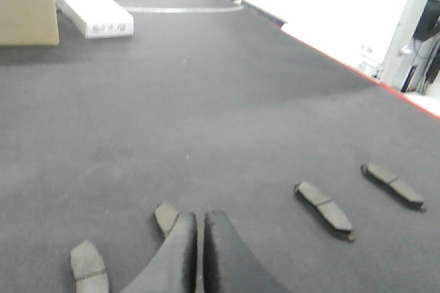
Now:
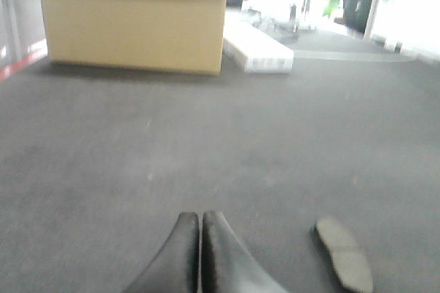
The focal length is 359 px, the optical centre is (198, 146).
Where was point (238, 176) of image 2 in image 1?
[87, 174]
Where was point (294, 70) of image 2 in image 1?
[136, 32]
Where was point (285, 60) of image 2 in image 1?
[126, 25]
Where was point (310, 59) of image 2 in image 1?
[152, 15]
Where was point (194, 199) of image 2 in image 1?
[47, 209]
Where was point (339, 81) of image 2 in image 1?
[177, 43]
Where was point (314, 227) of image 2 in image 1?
[153, 213]
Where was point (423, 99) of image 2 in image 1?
[245, 57]
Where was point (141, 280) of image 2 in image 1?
on the gripper
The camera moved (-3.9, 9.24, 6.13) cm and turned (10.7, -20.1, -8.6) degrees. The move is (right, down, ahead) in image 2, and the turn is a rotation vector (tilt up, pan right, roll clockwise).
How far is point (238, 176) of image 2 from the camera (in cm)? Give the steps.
In image 1: (87, 174)
Lens distortion: small
Without the rotation = (87, 174) rotated by (-10.7, 20.1, 8.6) degrees = (207, 233)
Parallax in y = 233 - 176 = 57 px
Pixels from centre = 233 - 146 = 87 px
Depth = (focal length · move down - pixels from centre · move ahead) / parallax = (359 · 9.24 - 87 · 6.13) / 57 = (3317.16 - 533.31) / 57 = 2783.85 / 57 = 48.8 cm
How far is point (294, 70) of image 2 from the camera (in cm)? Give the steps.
In image 1: (136, 32)
Lens distortion: small
Without the rotation = (136, 32) rotated by (-10.7, 20.1, 8.6) degrees = (275, 104)
Parallax in y = 104 - 70 = 34 px
Pixels from centre = 104 - 146 = -42 px
Depth = (focal length · move down - pixels from centre · move ahead) / parallax = (359 · 9.24 - (-42) · 6.13) / 34 = (3317.16 - (-257.46)) / 34 = 3574.62 / 34 = 105.1 cm
